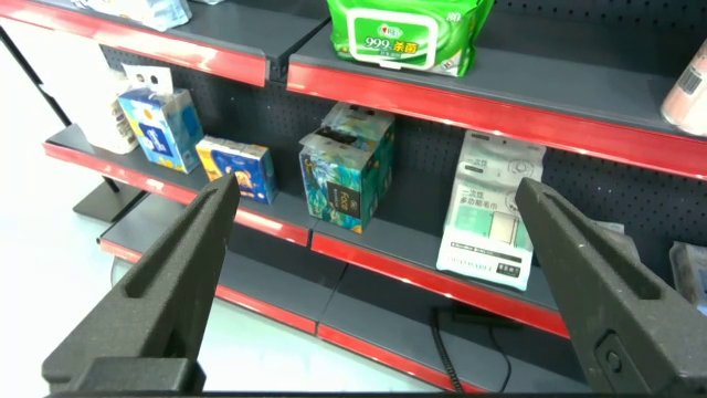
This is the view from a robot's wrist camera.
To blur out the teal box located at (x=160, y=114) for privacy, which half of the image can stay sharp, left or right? Right
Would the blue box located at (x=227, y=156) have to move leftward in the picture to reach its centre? No
